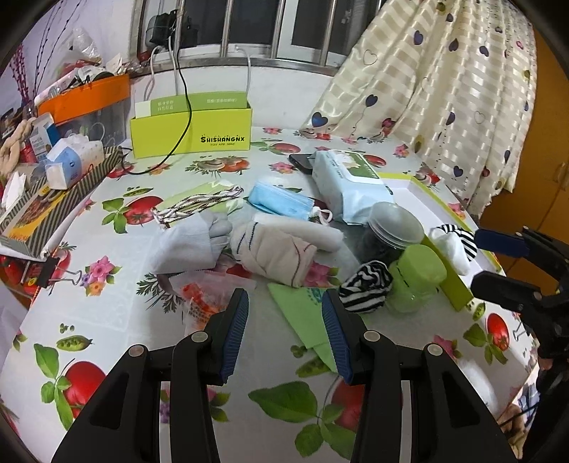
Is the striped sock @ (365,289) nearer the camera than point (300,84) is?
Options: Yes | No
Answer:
Yes
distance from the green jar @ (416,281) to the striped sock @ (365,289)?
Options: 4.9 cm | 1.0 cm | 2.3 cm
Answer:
4.9 cm
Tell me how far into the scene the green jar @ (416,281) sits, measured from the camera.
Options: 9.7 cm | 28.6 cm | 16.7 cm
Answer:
16.7 cm
